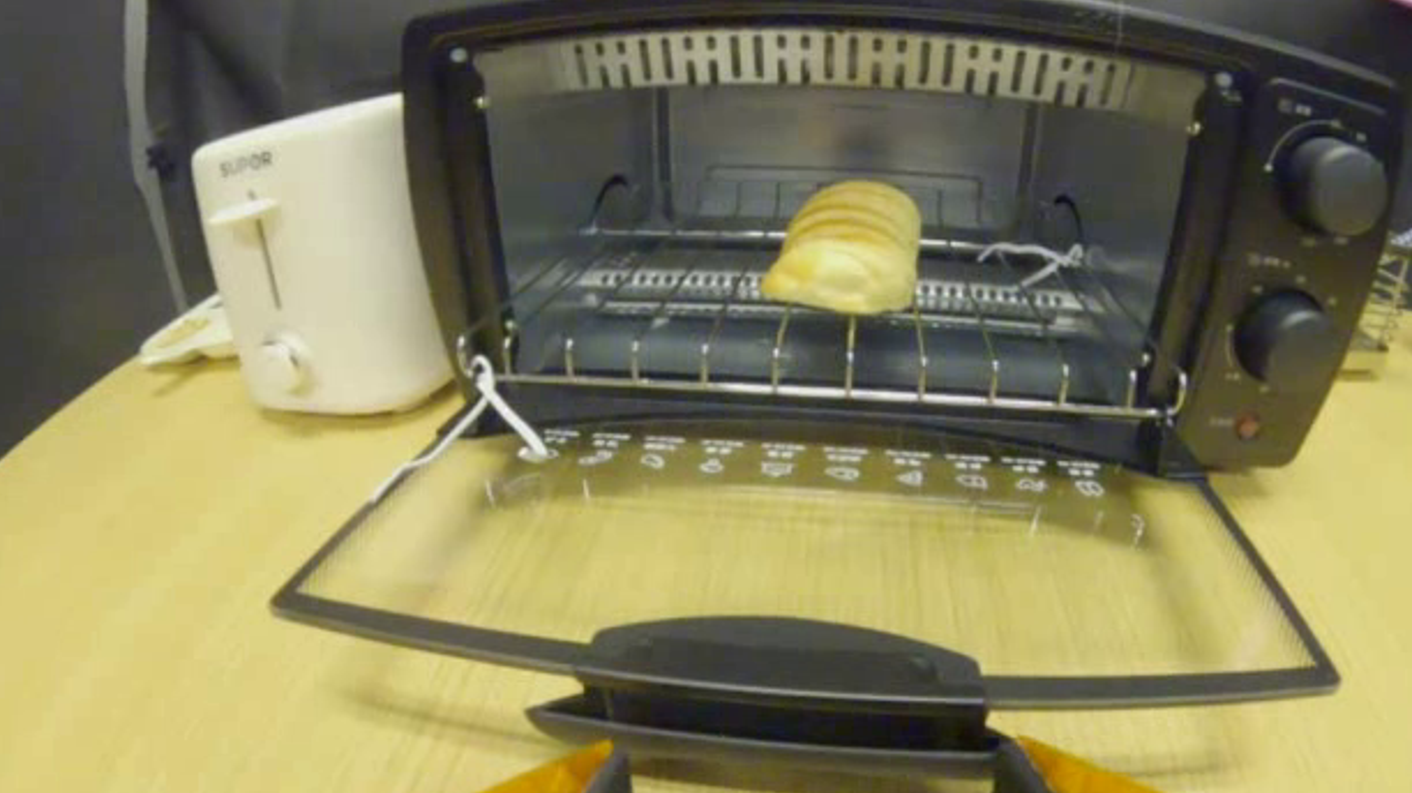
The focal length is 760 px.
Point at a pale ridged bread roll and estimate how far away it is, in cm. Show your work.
Pixel: (845, 270)
Endpoints: (788, 235), (916, 256)
Apparent span = √((916 - 788)² + (256 - 235)²) = 130 px
Real span ≈ 4.2 cm
Depth = focal length × real span / apparent span = 760 × 4.2 / 130 = 24.6 cm
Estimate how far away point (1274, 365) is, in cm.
21.0
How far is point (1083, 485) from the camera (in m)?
0.263
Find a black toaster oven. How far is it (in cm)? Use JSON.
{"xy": [1140, 162], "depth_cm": 23.0}
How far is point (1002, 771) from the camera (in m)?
0.136
